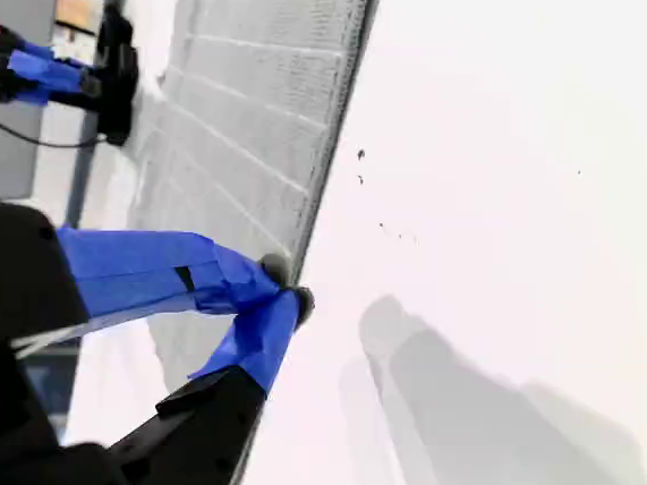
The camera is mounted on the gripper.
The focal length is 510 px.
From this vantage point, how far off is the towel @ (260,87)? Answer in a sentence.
From the viewpoint of this photo, the towel @ (260,87) is 9.9 inches away.
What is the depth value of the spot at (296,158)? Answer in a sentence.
The z-distance from the camera to the spot at (296,158) is 8.2 inches.
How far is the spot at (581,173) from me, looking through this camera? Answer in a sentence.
In this image, the depth of the spot at (581,173) is roughly 4.0 inches.
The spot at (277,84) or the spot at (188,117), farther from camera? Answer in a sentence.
When the spot at (277,84) and the spot at (188,117) are compared by camera distance, the farther is the spot at (188,117).
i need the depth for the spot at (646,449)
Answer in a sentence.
The camera depth at the spot at (646,449) is 3.5 inches.
